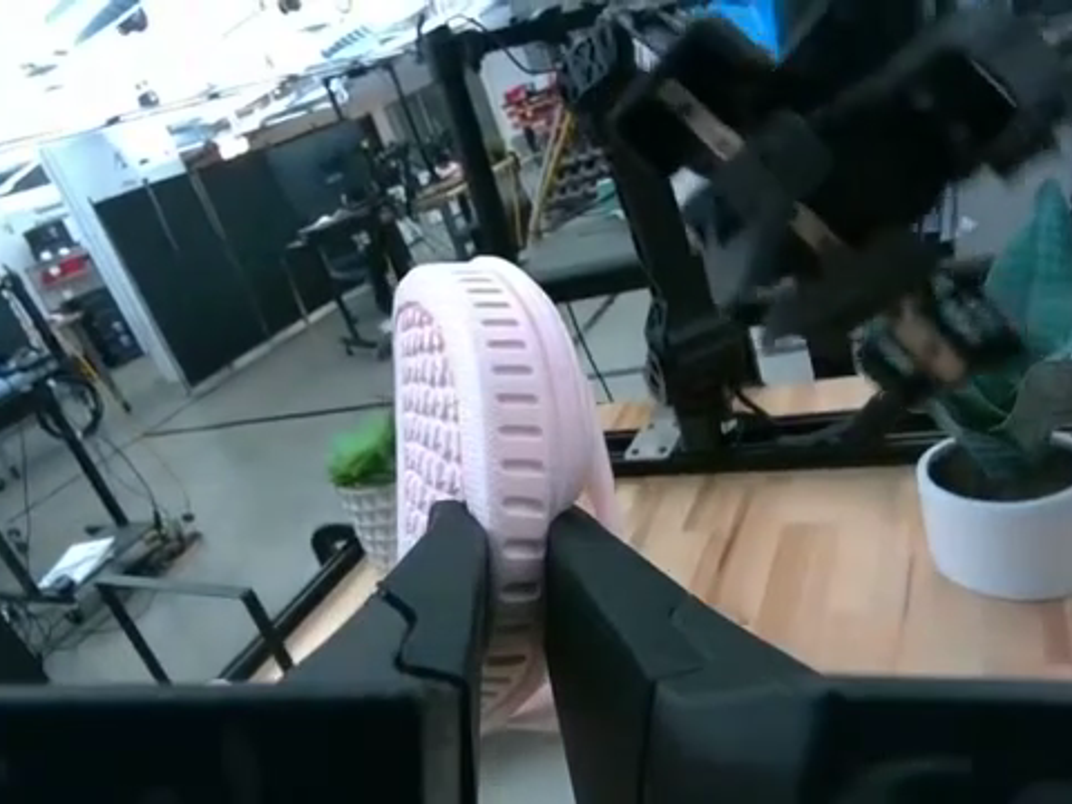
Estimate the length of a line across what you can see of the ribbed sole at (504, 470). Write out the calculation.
True size ≈ 7.2 cm
Edge pixels: (502, 260), (507, 715)
Size in pixels = √((507 − 502)² + (715 − 260)²) = 455 px
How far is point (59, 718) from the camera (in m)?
0.035
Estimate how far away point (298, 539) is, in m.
2.925
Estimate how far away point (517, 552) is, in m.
0.096
